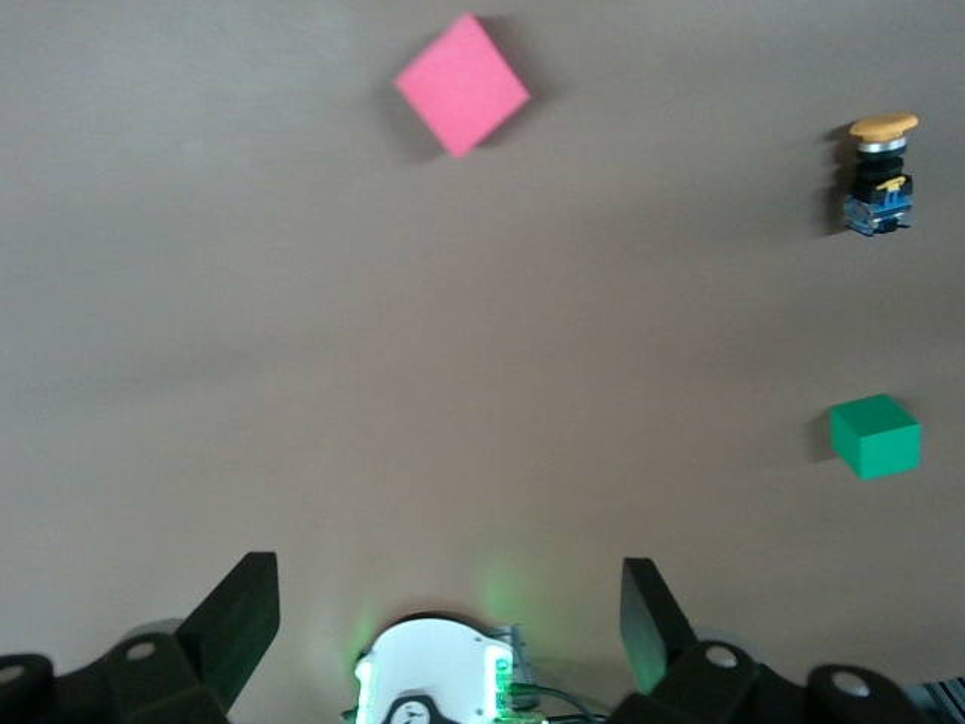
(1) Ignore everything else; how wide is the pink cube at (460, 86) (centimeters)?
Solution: 6.0
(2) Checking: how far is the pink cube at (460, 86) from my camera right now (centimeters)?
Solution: 35.5
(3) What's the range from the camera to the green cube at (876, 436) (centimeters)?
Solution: 49.3
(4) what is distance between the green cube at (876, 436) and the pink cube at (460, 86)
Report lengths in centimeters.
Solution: 43.9
